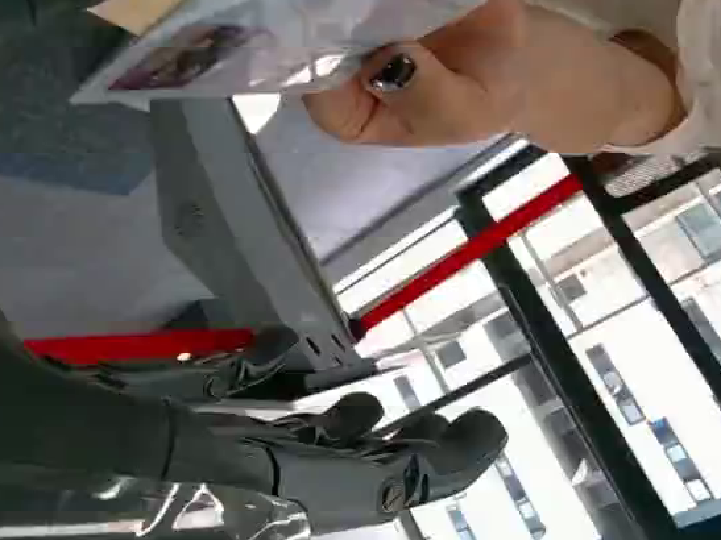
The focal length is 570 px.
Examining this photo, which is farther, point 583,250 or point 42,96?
point 583,250

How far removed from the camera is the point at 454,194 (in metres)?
3.595

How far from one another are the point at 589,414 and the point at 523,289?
30.77 inches

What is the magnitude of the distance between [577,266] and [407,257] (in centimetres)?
116.3

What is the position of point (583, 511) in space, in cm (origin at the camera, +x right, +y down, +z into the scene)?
(129.4, 140.8, 328.5)

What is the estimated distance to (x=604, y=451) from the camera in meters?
2.974

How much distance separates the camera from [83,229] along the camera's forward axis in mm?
2148

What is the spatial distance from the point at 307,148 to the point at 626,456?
2234 mm

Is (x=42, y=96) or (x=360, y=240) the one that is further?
(x=360, y=240)

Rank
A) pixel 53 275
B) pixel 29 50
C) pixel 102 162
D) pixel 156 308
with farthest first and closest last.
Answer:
pixel 156 308, pixel 53 275, pixel 102 162, pixel 29 50

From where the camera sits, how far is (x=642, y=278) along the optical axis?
3.066m

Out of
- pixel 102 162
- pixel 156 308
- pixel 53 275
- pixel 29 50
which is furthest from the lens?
pixel 156 308

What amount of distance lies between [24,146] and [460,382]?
2.914 m

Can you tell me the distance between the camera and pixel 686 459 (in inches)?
117.59

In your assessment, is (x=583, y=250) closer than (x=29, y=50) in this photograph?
No

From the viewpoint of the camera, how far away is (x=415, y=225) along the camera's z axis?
3.593 m

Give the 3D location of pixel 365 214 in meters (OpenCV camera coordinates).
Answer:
(0.029, -0.329, 3.386)

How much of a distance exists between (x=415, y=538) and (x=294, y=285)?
2942 millimetres

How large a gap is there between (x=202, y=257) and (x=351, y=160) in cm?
146.6

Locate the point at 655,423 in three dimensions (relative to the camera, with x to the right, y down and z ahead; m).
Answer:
(1.603, 0.836, 3.087)

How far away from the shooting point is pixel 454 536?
3639 mm

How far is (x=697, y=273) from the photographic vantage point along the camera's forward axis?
315.9 cm

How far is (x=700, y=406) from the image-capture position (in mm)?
2967
